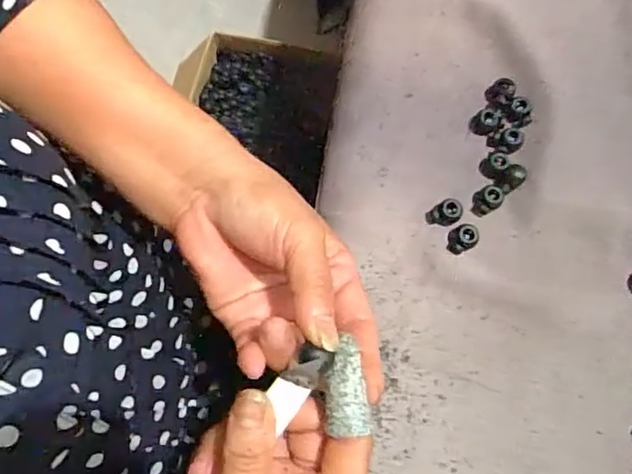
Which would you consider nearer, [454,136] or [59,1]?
[59,1]

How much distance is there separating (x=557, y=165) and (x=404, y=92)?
0.111 m

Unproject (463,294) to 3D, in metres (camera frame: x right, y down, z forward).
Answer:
(0.091, 0.035, 0.348)

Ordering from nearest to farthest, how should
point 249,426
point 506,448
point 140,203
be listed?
point 249,426 < point 140,203 < point 506,448

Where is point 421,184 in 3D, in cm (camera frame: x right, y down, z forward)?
(6.9, -3.4, 36.8)

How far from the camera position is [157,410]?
1.024ft

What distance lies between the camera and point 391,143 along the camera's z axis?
0.375m

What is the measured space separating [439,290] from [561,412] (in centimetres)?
9.8

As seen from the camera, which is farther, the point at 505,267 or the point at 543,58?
the point at 543,58

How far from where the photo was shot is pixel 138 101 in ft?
0.982

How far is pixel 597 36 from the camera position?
0.403 m

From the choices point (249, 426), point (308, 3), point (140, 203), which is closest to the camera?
point (249, 426)

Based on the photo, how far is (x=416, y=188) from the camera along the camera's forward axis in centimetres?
36.7

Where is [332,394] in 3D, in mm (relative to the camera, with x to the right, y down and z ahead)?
(7, 71, 255)

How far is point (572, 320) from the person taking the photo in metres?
0.341

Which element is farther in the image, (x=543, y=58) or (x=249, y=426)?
(x=543, y=58)

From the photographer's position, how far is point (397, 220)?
361mm

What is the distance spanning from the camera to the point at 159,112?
299 millimetres

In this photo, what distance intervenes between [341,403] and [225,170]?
0.412 ft

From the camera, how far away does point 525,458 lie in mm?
324

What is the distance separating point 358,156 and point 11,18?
0.209m

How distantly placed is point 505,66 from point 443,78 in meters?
0.043

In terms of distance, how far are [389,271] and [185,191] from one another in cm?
13.7
